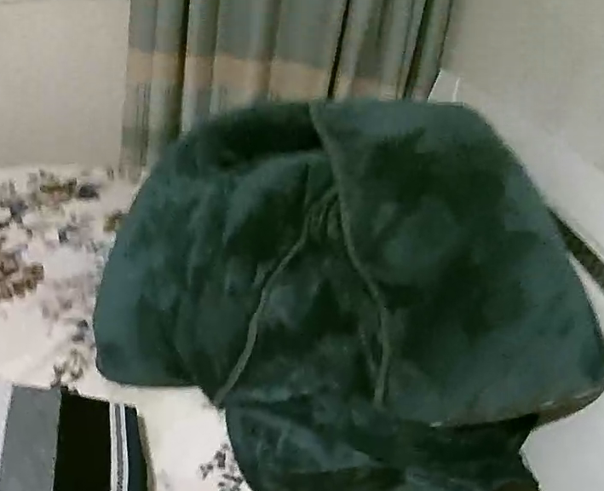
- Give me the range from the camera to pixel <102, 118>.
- About 164.1 cm.
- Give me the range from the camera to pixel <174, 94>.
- About 156.4 cm.
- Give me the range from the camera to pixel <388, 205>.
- About 88.6 cm.
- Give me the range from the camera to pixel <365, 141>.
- About 96.5 cm.
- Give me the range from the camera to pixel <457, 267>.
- About 83.2 cm.
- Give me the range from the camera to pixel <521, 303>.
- About 79.9 cm.
